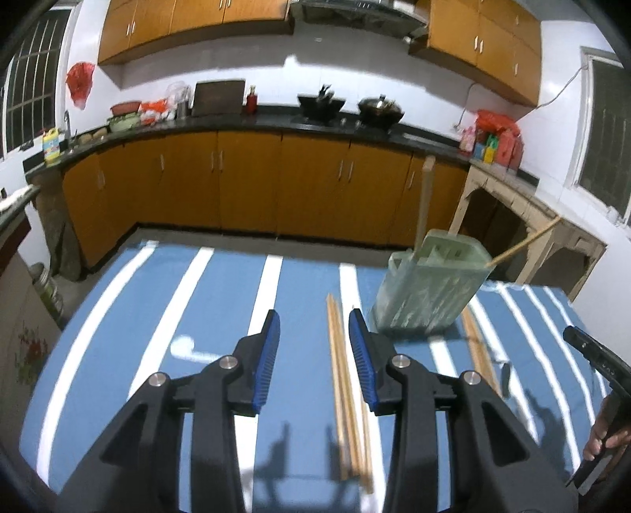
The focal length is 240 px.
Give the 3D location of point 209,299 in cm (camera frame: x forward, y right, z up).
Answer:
(33.7, -15.9, -6.3)

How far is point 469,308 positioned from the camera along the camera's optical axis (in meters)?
0.39

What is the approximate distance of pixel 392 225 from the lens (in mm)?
1549

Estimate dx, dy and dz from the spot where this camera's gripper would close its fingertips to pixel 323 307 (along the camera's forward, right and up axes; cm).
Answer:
(22.7, 1.3, -4.0)

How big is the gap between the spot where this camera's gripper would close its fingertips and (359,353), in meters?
0.04

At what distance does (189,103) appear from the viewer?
4.823 feet

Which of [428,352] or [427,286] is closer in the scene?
[427,286]

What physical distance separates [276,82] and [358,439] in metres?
1.98

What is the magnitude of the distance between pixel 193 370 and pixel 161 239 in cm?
159.5

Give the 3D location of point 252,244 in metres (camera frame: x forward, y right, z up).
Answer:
(1.567, -0.411, 0.090)

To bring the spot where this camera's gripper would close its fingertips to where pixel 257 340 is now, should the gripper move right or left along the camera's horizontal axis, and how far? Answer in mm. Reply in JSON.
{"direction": "left", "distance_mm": 23}

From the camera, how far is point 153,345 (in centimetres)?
25.2

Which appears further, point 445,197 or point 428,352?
point 445,197

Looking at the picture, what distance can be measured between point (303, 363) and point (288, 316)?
3.03 inches

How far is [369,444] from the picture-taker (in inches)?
7.74

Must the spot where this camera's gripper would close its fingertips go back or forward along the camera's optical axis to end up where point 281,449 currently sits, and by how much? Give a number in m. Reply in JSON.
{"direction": "forward", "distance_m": 0.056}

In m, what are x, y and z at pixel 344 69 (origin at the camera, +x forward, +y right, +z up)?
(1.385, 0.217, 1.386)

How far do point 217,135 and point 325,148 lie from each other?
63.0cm

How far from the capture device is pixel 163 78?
131.4cm

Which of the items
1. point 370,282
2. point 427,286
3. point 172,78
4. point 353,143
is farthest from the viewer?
point 172,78

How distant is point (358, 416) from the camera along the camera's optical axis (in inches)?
8.89

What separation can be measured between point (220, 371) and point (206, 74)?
6.985 ft

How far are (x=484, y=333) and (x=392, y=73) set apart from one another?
73.79 inches

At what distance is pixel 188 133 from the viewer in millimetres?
1161

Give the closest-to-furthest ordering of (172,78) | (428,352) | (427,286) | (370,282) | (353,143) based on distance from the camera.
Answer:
(427,286), (428,352), (370,282), (353,143), (172,78)

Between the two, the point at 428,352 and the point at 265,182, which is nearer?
the point at 428,352

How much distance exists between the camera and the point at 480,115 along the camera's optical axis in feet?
4.68
